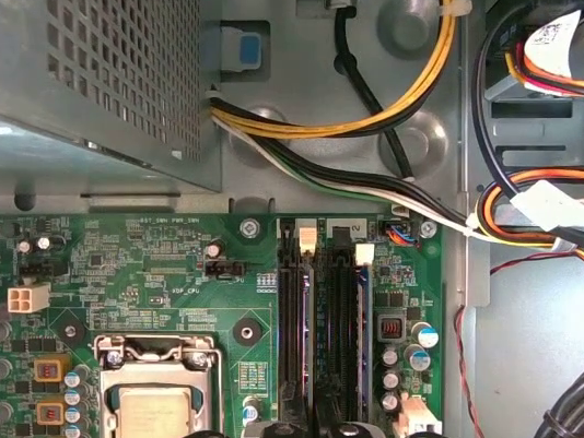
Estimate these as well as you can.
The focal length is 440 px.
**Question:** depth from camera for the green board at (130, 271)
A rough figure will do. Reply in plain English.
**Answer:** It's about 0.18m away.

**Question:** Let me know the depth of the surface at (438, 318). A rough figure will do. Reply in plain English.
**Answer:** Depth: 0.18m.

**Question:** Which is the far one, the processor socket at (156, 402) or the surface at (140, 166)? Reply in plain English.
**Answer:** The processor socket at (156, 402).

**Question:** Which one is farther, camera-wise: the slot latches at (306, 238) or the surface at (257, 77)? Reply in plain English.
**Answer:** The surface at (257, 77).

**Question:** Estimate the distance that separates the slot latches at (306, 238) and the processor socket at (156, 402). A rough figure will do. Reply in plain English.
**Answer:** Roughly 0.09m.

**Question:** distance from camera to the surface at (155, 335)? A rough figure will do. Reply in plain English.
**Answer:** Roughly 0.18m from the viewpoint.

